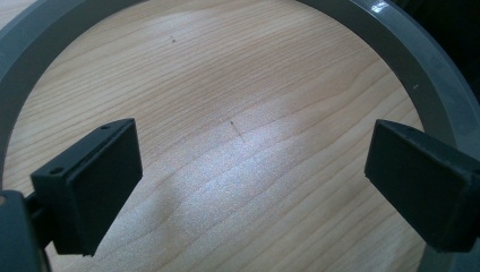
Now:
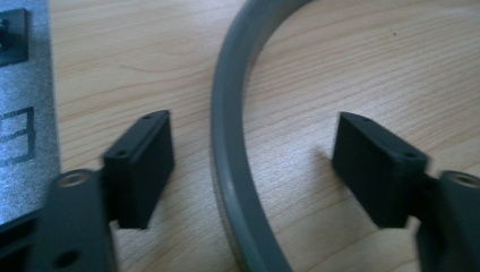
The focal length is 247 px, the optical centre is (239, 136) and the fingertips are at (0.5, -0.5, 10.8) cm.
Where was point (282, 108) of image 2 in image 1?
[49, 126]
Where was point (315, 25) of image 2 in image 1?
[101, 42]
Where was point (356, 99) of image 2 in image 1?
[121, 107]
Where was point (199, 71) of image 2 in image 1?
out of view
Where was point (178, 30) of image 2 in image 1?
out of view
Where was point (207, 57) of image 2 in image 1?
out of view
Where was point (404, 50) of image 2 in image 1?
[178, 55]
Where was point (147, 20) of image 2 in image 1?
out of view
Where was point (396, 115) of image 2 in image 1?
[154, 116]
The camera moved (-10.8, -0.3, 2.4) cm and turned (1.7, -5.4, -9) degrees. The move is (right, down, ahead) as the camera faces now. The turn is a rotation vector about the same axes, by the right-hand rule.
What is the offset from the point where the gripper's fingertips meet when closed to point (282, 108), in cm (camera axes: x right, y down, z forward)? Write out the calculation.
Match in image 1: (49, 126)
Lens distortion: small
Corrected for the turn = (49, 126) rotated by (-1.7, 5.4, 9) degrees = (87, 108)
Shift in x = 87 − 282 = -195 px
Pixels from centre = 87 − 239 = -152 px
Depth = (focal length × move right − pixels from centre × move ahead) / shift = (247 × (-10.8) − (-152) × 2.4) / (-195) = (-2667.6 − (-364.8)) / (-195) = -2302.8 / (-195) = 11.8 cm
Right of the camera = (x − centre x) × depth / focal length = (282 − 239) × 11.8 / 247 = 2.1 cm
Down from the camera = (y − centre y) × depth / focal length = (108 − 136) × 11.8 / 247 = -1.3 cm
Offset = (right, down, depth) − fingertips = (2.1, -1.3, 11.8) − (0.5, -0.5, 10.8) = (1.6, -0.8, 1.0) cm
If I closed now, would that point be between the fingertips? maybe
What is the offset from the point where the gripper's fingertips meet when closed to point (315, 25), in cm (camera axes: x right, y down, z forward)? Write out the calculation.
Match in image 1: (101, 42)
Lens distortion: small
Corrected for the turn = (101, 42) rotated by (-1.7, 5.4, 9) degrees = (146, 37)
Shift in x = 146 − 315 = -169 px
Pixels from centre = 146 − 239 = -93 px
Depth = (focal length × move right − pixels from centre × move ahead) / shift = (247 × (-10.8) − (-93) × 2.4) / (-169) = (-2667.6 − (-223.2)) / (-169) = -2444.4 / (-169) = 14.5 cm
Right of the camera = (x − centre x) × depth / focal length = (315 − 239) × 14.5 / 247 = 4.5 cm
Down from the camera = (y − centre y) × depth / focal length = (25 − 136) × 14.5 / 247 = -6.5 cm
Offset = (right, down, depth) − fingertips = (4.5, -6.5, 14.5) − (0.5, -0.5, 10.8) = (4.0, -6.0, 3.7) cm
If I closed now, would that point be between the fingertips? no
